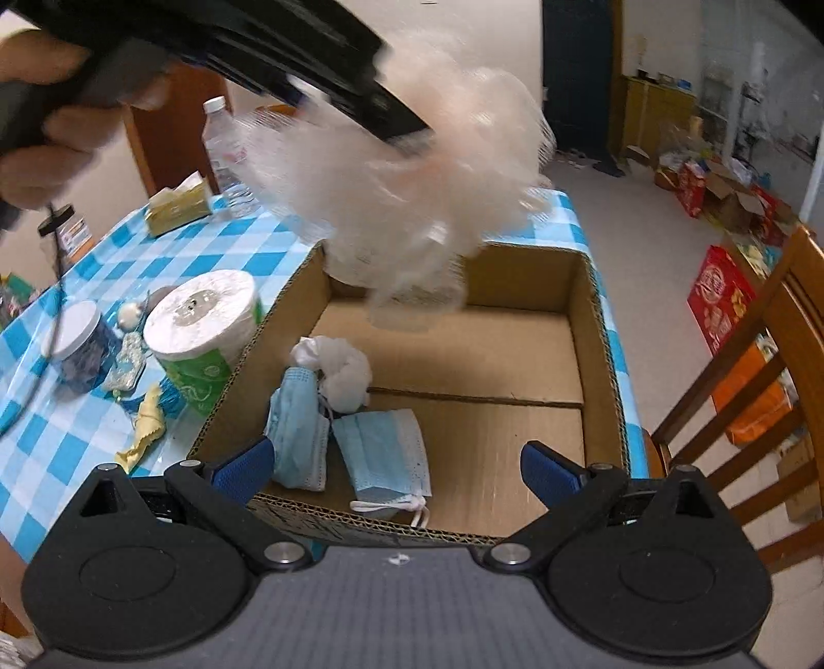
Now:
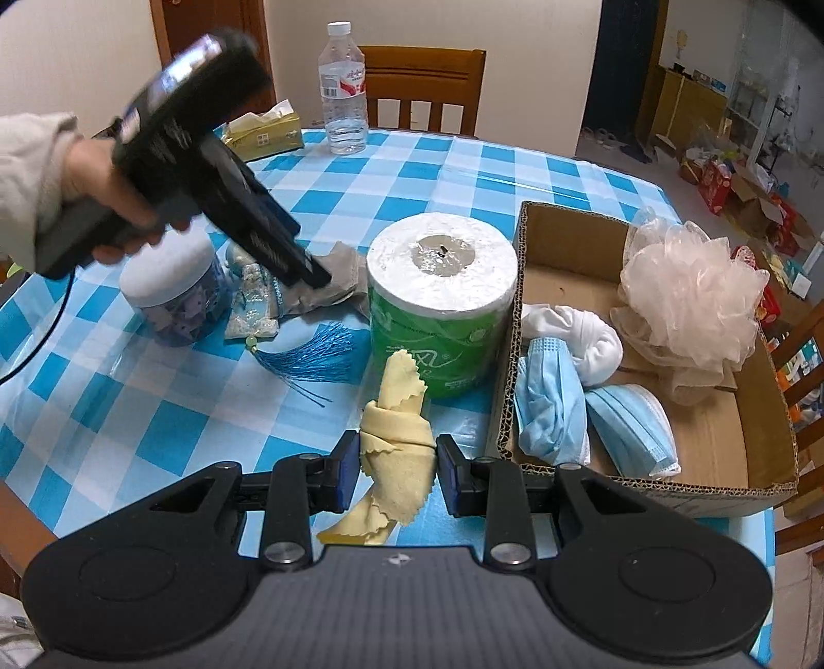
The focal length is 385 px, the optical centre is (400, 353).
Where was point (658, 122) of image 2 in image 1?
[628, 133]
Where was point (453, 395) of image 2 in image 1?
hidden
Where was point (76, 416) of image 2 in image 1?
[19, 444]
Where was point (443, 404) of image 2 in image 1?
hidden
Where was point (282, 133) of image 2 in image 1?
[191, 204]
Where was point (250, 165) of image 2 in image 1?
[166, 236]
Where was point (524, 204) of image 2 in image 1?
[317, 242]
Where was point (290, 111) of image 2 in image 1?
[199, 182]
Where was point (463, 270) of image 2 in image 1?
[200, 319]
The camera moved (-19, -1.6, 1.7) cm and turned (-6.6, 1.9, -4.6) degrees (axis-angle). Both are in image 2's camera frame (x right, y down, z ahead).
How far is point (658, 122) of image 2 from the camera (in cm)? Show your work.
In image 1: (628, 133)
Lens distortion: too large to triangulate
Depth by eye: about 236.3 cm
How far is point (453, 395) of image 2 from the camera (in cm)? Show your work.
In image 1: hidden, so can't triangulate
Depth by eye: about 28.4 cm
